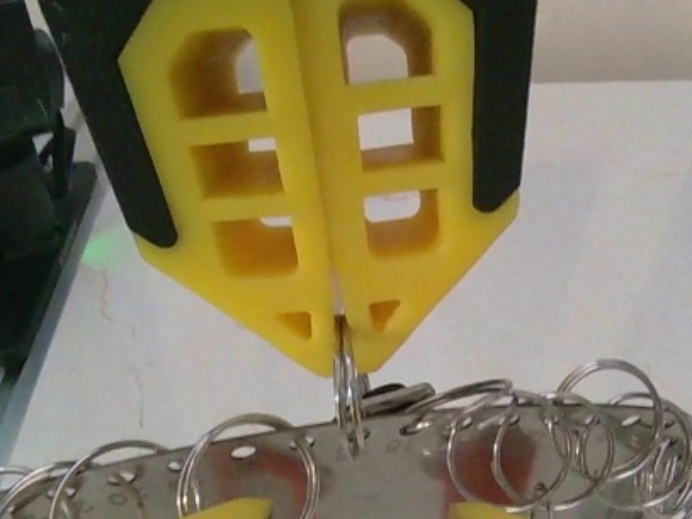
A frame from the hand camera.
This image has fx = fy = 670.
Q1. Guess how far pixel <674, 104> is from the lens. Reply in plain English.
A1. Close to 60.1 cm.

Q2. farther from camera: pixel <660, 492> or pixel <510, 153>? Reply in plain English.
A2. pixel <660, 492>

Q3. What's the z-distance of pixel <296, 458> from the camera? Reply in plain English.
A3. Roughly 11.2 cm from the viewpoint.

